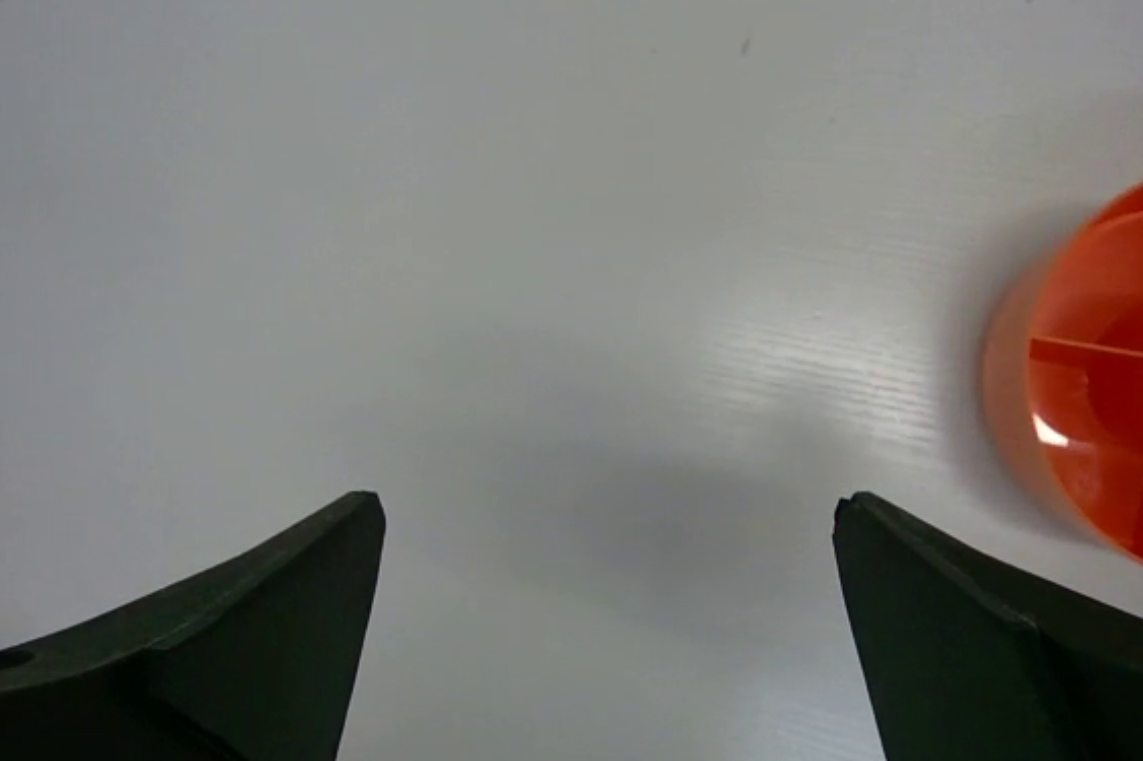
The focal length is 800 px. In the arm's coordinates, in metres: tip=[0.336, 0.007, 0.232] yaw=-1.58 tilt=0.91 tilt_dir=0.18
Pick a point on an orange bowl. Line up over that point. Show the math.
Orange bowl: pixel (1115, 366)
Spot straight below the gripper: (732, 455)
Error right in the picture: about 0.151 m
Error up in the picture: about 0.036 m
Picture right, in the arm's axes = (cos(yaw), sin(yaw)) = (cos(-1.58), sin(-1.58)) = (-0.009, -1.000)
Picture up, in the arm's axes = (-sin(yaw), cos(yaw)) = (1.000, -0.009)
Move = error right * picture right + error up * picture up = 0.151 * (-0.009, -1.000) + 0.036 * (1.000, -0.009) = (0.035, -0.151) m
Target = tip + move = (0.336, 0.007) + (0.035, -0.151) = (0.371, -0.144) m
Length of the move = sqrt(0.035^2 + (-0.151)^2) = 0.155 m
Lined up before moving (within 0.02 m)? 0.155 >= 0.02, so no
